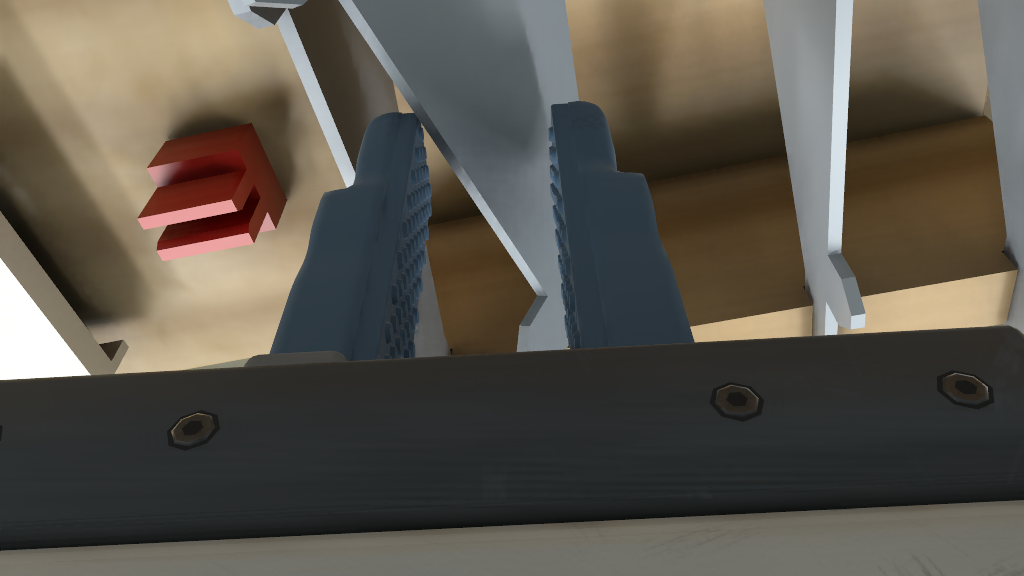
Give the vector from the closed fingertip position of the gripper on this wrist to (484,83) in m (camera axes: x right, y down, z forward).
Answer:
(-0.001, -0.014, -0.002)

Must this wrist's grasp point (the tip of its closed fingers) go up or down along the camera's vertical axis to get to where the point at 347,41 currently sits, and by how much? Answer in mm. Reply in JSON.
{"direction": "up", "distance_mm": 27}

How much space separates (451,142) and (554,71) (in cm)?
3.8

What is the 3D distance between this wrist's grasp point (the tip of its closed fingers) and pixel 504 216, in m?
0.014

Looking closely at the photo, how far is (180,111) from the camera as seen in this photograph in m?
0.251

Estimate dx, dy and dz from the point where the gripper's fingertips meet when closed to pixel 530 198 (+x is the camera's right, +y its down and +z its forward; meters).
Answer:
(0.009, 0.008, 0.011)

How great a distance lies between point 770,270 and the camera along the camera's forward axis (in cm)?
21.5

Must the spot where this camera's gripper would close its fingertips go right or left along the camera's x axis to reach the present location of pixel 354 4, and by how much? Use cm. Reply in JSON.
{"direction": "left", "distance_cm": 2.2}

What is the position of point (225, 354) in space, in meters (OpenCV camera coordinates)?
(-0.115, 0.027, 0.316)

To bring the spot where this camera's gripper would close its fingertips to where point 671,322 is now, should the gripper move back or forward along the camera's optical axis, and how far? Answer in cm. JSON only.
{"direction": "back", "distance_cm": 6.1}

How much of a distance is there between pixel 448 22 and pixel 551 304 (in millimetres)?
65

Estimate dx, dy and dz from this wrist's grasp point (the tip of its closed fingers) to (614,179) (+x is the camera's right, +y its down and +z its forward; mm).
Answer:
(22, 10, -33)

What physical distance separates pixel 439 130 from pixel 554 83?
1.52 inches

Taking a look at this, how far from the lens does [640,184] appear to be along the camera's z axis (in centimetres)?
12.8

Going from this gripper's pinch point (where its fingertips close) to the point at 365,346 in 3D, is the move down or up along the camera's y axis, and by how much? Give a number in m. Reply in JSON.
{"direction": "down", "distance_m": 0.036}

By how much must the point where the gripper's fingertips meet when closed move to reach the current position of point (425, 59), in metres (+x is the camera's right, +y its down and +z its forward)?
(-0.011, -0.015, -0.014)

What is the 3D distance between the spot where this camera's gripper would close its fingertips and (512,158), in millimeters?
8

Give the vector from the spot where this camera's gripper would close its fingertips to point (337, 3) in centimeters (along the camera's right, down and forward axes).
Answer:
(-3.4, -3.5, 1.2)

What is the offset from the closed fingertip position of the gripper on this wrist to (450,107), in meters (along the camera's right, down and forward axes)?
(-0.007, -0.007, -0.009)

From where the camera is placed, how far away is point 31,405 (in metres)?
0.077
